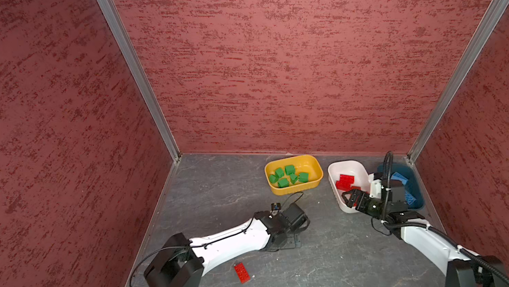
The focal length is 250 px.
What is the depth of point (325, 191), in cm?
110.4
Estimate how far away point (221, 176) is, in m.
1.16
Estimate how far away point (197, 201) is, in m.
1.07
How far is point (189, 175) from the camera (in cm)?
116.3
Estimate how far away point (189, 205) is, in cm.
106.0
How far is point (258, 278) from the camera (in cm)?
86.4
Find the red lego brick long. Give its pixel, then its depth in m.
(243, 275), 0.853 m
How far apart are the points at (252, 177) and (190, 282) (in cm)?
73.9
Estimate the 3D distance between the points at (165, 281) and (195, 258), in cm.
7.5
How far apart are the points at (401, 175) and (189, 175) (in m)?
0.98
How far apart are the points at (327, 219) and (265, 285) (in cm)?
35.3
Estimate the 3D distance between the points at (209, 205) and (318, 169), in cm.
49.7
